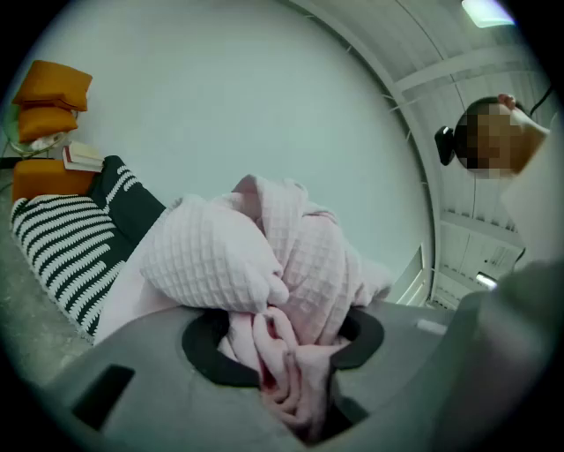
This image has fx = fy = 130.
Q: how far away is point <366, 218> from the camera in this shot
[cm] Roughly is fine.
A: 111
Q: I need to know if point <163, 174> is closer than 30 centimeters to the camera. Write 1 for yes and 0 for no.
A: 0
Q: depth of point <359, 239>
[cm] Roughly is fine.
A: 115
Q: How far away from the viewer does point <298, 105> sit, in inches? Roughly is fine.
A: 28
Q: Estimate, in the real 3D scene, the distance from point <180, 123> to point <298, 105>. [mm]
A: 757
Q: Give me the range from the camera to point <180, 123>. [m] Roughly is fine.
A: 0.56
